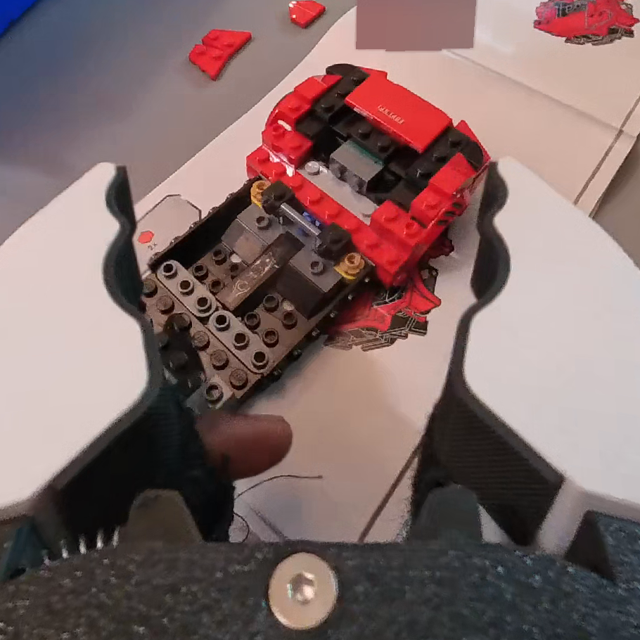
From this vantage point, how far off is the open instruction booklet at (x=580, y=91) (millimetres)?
220 mm

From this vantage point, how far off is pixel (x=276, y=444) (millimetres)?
162 mm

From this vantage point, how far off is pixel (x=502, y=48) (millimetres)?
229 mm

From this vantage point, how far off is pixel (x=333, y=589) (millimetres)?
57 mm

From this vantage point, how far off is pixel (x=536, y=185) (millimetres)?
109 mm

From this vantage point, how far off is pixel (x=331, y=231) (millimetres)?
171 mm

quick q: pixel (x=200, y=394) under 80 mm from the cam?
no

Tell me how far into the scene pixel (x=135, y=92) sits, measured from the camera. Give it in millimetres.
217 mm

